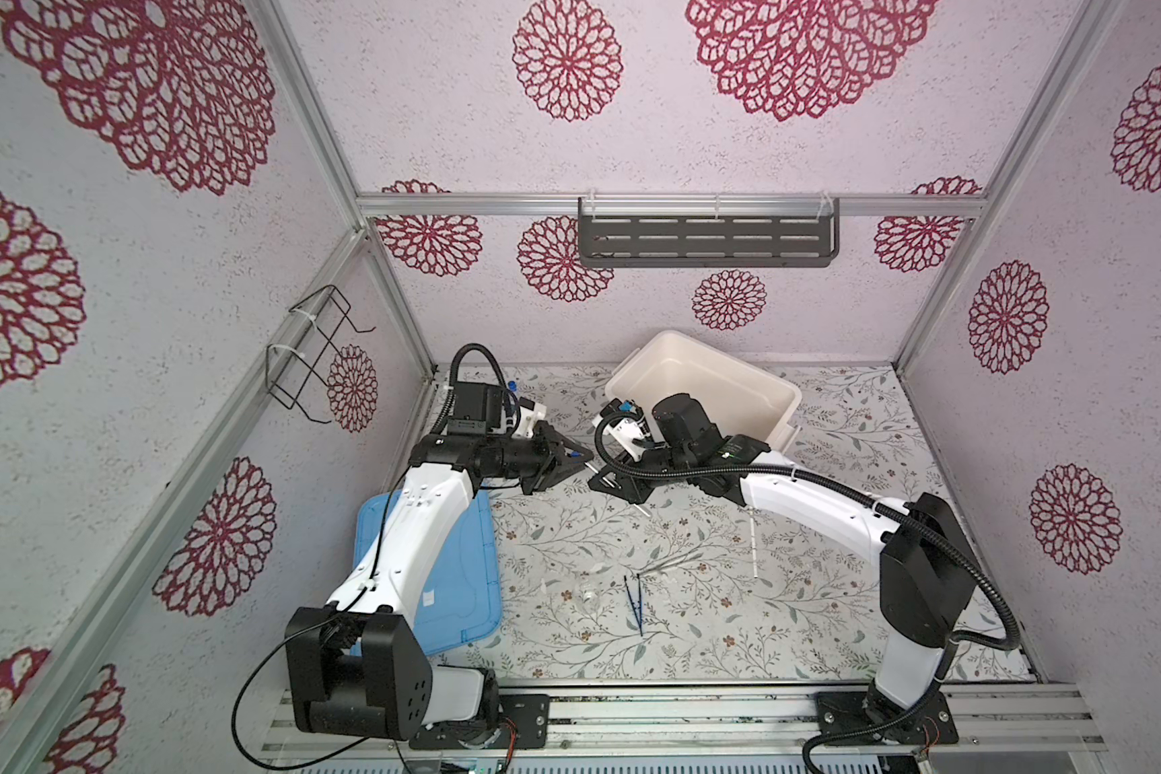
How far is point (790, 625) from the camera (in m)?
0.849
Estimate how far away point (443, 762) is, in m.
0.732
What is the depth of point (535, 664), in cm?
80.9
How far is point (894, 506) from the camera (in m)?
0.503
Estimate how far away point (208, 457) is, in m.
0.616
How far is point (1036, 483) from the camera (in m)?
0.871
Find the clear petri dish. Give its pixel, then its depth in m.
(589, 597), 0.878 m
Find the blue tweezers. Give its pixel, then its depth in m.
(637, 604), 0.868 m
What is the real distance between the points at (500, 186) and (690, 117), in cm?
36.6
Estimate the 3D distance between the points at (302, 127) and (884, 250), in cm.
109.4
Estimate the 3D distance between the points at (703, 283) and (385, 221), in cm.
66.0
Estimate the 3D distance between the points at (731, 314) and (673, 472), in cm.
60.0
